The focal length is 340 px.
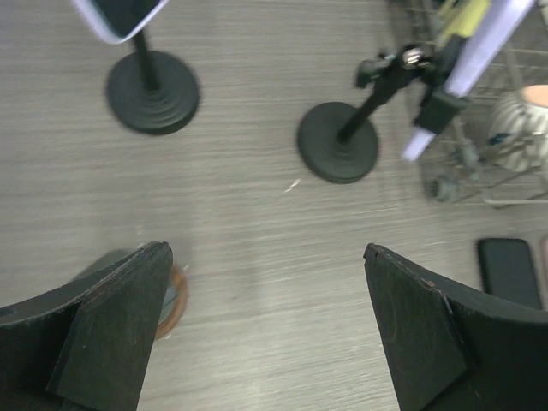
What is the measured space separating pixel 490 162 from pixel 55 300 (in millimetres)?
520

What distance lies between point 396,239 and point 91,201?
0.362 meters

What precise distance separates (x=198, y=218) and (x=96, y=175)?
124 mm

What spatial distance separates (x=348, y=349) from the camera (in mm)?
376

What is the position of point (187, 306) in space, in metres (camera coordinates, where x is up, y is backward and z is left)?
(-0.105, -0.358, 0.094)

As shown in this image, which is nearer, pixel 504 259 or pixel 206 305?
pixel 206 305

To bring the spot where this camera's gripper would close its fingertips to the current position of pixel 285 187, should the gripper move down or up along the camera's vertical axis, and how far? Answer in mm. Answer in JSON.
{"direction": "up", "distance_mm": 43}

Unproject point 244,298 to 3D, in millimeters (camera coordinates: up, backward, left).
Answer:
(-100, -370, 33)

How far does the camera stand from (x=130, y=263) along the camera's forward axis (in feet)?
0.361

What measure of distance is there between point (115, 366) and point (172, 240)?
0.286m

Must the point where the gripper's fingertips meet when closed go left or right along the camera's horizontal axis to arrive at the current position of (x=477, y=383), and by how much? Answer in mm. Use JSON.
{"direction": "right", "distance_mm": 46}

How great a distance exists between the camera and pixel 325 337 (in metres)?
0.375

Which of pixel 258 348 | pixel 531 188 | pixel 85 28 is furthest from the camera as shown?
pixel 531 188

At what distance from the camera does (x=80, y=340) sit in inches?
3.07

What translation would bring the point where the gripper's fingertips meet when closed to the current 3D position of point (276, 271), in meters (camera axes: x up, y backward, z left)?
(-0.055, -0.235, -0.005)

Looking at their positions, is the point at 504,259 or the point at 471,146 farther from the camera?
the point at 504,259

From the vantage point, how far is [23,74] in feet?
1.280

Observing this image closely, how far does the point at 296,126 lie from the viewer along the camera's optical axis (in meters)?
0.435

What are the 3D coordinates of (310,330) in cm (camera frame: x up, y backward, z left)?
(-13.8, -37.4, -4.0)

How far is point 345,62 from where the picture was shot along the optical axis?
0.476 metres

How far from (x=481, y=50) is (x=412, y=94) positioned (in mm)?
288

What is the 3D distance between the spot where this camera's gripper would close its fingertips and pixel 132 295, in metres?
0.061

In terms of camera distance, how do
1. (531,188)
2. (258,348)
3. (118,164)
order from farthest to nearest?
(531,188), (118,164), (258,348)

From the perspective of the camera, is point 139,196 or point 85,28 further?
point 85,28

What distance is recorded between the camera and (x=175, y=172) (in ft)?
1.289

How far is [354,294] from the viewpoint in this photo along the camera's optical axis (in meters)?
0.393

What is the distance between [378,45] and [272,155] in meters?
0.245
